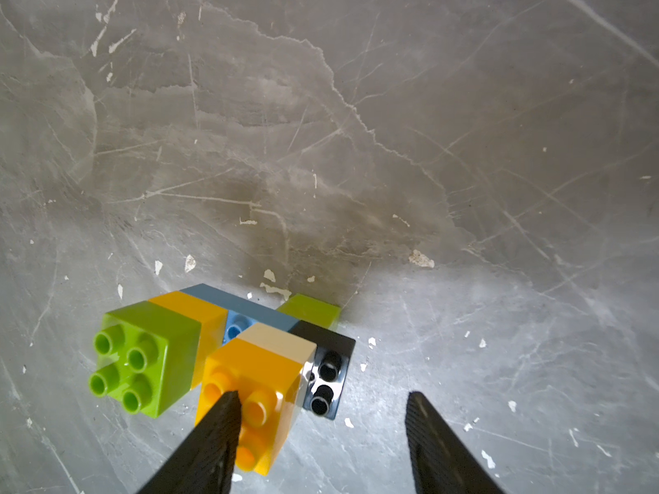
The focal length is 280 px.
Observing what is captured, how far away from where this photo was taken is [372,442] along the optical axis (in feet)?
0.606

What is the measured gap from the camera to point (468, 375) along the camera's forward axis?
171 mm

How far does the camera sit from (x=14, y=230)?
0.249m

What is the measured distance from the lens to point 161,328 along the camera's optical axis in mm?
109

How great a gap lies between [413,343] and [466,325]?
0.108 feet

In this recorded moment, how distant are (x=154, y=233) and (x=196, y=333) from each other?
13.6 cm

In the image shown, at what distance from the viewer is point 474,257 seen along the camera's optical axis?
16.8 cm

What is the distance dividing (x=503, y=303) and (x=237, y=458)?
157 mm

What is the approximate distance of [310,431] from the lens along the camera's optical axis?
19.4cm

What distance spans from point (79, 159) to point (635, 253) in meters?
0.392

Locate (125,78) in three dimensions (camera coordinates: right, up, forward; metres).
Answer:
(-0.165, 0.126, 0.216)

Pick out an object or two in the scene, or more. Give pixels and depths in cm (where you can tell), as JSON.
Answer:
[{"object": "black brick", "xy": [326, 355], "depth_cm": 12.7}, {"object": "blue bar", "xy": [244, 310]}, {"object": "yellow brick", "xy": [257, 376], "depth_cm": 9.3}, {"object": "lime green brick", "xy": [146, 359], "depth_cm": 10.1}, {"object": "white brick", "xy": [278, 343], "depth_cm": 11.5}]

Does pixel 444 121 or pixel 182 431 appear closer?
pixel 444 121

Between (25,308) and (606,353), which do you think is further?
(25,308)

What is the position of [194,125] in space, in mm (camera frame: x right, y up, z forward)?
(-102, 85, 205)

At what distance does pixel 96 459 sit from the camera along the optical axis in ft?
0.781

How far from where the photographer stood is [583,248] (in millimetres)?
157

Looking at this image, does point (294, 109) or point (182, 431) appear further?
point (182, 431)
